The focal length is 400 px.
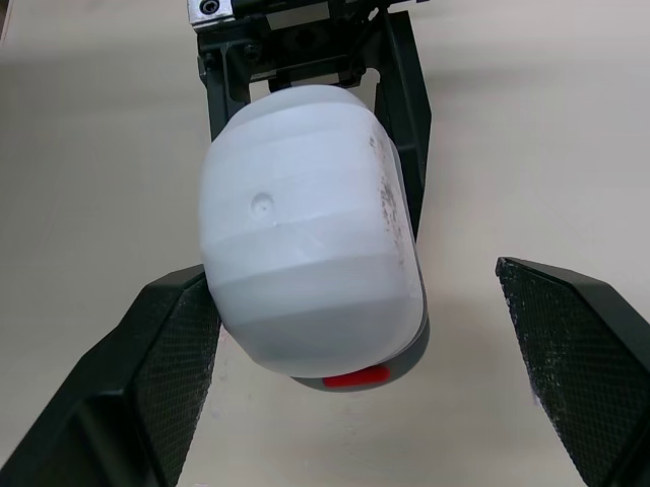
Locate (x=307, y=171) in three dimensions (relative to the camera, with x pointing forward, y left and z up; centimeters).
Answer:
(8.4, 0.4, 1.5)

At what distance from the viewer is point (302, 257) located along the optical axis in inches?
3.12

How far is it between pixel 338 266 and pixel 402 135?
7.0cm

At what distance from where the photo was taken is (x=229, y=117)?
0.433 feet

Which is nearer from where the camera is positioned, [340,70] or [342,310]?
[342,310]

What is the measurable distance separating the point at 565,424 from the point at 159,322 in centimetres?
7.6

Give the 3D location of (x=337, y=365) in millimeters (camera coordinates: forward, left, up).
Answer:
(87, -2, -26)

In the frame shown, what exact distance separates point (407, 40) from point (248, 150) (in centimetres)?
7.9

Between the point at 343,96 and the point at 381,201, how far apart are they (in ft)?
0.101

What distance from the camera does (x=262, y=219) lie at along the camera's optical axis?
0.082 meters

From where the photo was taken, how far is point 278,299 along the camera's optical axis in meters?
0.080

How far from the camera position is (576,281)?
7.5cm

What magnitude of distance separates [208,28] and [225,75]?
0.015 meters

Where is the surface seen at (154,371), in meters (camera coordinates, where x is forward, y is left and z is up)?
(0.062, 0.027, -0.020)

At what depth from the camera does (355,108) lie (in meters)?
0.094

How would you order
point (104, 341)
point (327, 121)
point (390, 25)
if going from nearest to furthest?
1. point (104, 341)
2. point (327, 121)
3. point (390, 25)

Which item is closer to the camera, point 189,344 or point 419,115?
point 189,344

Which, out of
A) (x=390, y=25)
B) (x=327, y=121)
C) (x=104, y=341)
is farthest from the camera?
(x=390, y=25)

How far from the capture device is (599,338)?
0.064 m

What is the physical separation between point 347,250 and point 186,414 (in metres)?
0.043

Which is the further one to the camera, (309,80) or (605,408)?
(309,80)

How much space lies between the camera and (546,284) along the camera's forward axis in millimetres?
81

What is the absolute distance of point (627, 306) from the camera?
0.068 m
